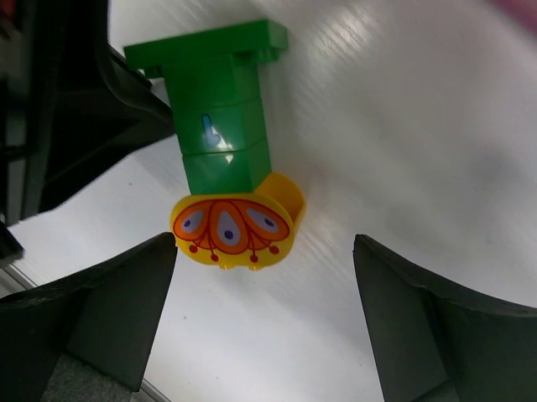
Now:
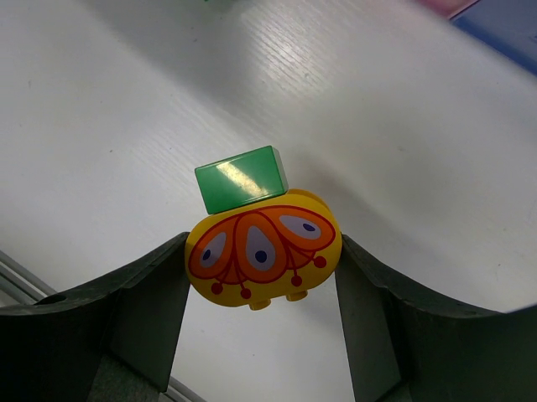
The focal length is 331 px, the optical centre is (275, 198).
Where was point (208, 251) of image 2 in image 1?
moved
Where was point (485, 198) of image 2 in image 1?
out of view
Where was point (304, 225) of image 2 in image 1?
moved
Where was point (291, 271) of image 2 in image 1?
moved
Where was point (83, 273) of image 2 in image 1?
hidden
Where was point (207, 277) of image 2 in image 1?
moved
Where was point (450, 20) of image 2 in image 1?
out of view
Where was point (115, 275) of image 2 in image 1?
on the gripper
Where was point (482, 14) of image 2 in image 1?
out of view
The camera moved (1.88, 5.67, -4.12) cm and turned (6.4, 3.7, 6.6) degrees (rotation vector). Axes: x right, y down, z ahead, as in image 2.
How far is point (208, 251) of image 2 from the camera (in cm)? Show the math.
Match in image 1: it moved, so can't triangulate
Estimated depth ≈ 12.7 cm
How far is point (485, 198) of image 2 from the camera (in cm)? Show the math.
Match in image 1: out of view, so can't triangulate
Estimated depth ≈ 20.3 cm
